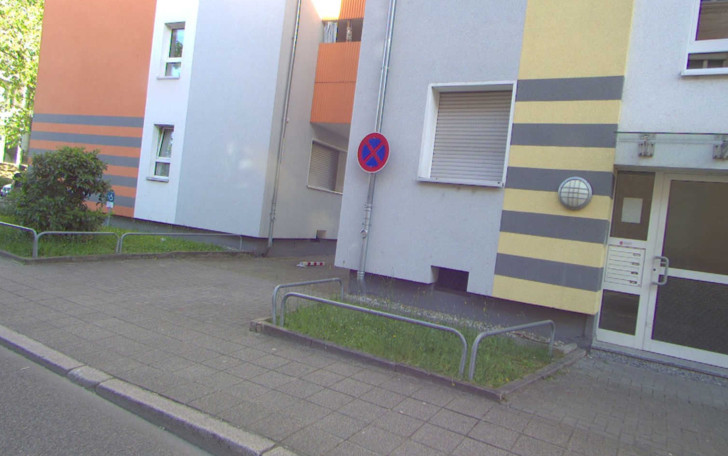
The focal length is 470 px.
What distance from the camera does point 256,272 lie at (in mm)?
9771

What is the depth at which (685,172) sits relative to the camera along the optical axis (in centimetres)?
552

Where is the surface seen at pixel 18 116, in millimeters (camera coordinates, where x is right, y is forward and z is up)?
(-24576, 34545, 7661)

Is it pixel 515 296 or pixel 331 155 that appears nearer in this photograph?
pixel 515 296

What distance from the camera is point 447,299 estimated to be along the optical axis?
22.3ft

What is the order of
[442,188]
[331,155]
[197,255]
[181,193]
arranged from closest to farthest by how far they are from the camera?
[442,188], [197,255], [181,193], [331,155]

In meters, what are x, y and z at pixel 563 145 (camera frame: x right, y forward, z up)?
(2.51, 5.89, 1.00)

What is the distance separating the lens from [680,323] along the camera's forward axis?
550 centimetres

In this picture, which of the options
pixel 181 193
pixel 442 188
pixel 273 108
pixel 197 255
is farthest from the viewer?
pixel 181 193

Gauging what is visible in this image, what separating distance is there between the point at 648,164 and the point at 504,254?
1.96 m

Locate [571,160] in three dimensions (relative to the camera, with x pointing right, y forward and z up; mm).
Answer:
(2594, 5845, 809)

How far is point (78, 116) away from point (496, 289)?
14.6 meters

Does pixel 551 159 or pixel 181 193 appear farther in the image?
pixel 181 193

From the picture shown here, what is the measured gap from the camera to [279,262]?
474 inches

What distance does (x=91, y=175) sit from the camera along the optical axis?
941 cm

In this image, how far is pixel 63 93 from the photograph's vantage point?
51.2ft

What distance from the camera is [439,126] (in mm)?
7098

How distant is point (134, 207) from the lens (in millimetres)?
13936

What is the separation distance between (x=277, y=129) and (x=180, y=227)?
400 centimetres

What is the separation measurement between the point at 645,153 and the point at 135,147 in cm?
1322

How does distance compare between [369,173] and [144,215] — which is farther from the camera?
[144,215]

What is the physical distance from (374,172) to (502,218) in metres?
2.00

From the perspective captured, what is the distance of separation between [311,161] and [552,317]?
955 centimetres
